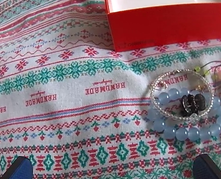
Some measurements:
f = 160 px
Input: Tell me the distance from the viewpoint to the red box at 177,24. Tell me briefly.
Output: About 19 centimetres from the camera.
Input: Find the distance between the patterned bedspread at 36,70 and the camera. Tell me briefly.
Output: About 20 centimetres.
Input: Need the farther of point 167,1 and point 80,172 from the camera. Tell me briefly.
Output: Point 167,1 is further.
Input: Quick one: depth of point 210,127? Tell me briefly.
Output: 16 centimetres from the camera.
